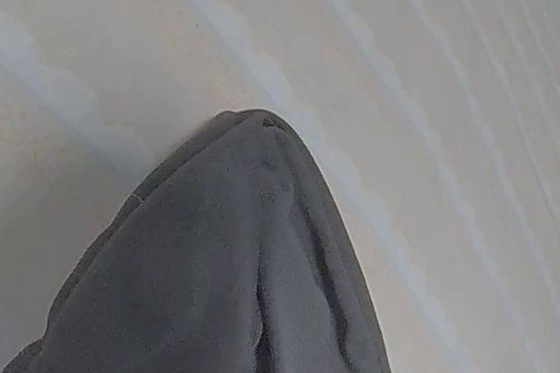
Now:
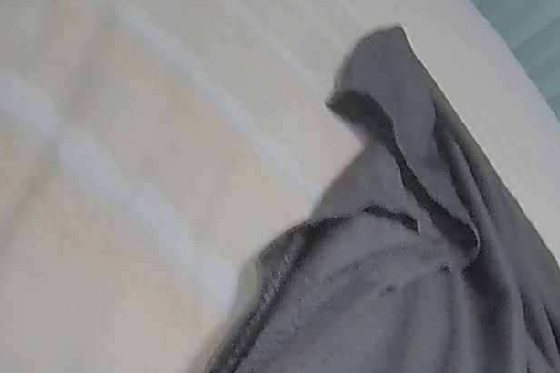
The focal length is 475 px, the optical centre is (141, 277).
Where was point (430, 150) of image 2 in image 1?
out of view
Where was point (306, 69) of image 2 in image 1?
out of view
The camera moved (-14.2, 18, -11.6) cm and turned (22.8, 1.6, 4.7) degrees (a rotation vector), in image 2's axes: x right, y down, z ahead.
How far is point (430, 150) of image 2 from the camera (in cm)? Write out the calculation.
In image 1: out of view, so can't triangulate
Depth by eye ≈ 24.9 cm
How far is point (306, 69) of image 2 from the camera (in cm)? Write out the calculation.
In image 1: out of view, so can't triangulate
Depth by eye ≈ 23.7 cm
